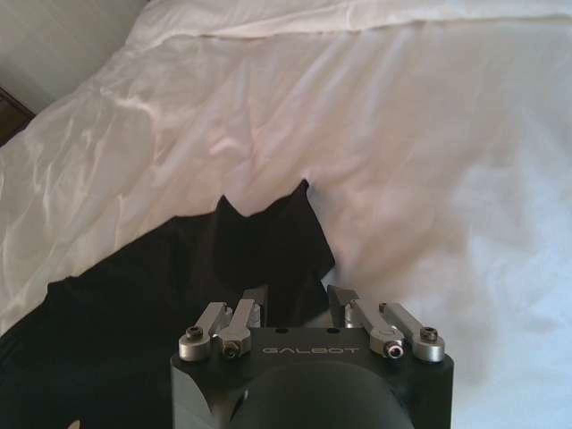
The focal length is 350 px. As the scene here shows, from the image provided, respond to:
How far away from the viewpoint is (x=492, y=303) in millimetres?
202

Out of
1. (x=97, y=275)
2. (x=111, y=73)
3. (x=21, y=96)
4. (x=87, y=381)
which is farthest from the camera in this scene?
(x=21, y=96)

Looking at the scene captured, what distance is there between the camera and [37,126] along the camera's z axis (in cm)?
123.4

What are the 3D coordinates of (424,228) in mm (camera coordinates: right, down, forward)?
(100, 8, 247)

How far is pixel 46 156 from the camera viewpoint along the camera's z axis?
894 mm

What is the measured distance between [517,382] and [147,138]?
62.2 centimetres

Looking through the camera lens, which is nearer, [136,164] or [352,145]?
[352,145]

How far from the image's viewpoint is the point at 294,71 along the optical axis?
1.552ft

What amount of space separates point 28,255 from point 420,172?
1.952 feet

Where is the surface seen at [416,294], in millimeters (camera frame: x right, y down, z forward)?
(86, 49, 223)

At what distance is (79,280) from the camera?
420mm

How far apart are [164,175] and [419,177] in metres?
0.350

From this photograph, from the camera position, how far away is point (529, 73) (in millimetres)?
275

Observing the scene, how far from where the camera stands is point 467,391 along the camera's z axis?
0.188 meters

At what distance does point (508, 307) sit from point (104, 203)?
1.730ft

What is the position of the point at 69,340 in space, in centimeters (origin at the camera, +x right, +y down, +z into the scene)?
(-22.1, 12.8, 36.1)

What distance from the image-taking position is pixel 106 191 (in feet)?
1.817

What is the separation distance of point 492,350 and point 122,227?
1.405ft

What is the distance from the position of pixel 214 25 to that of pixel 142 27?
0.610 metres

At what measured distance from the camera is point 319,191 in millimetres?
329

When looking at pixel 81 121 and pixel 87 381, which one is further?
pixel 81 121

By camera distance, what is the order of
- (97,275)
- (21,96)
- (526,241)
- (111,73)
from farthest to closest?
(21,96)
(111,73)
(97,275)
(526,241)

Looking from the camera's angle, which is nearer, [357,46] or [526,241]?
[526,241]
